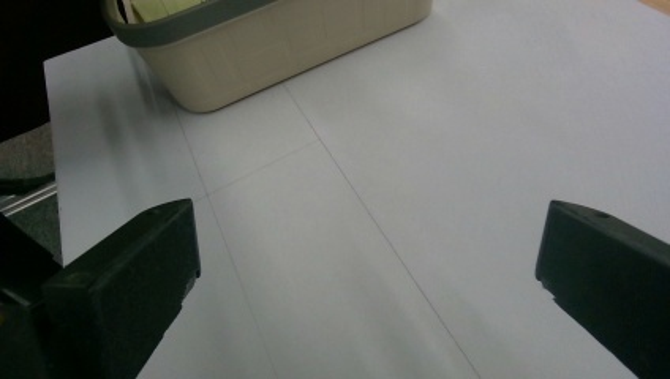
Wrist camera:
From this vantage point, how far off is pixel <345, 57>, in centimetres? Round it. Looks like 30 cm.
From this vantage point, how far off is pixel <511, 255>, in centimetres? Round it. Looks like 20 cm.
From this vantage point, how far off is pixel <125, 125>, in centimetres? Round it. Looks like 29 cm.
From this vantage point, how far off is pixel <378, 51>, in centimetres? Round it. Looks like 30 cm.
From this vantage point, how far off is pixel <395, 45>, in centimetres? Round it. Looks like 30 cm.
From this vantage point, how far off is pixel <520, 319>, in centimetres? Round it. Looks like 18 cm.
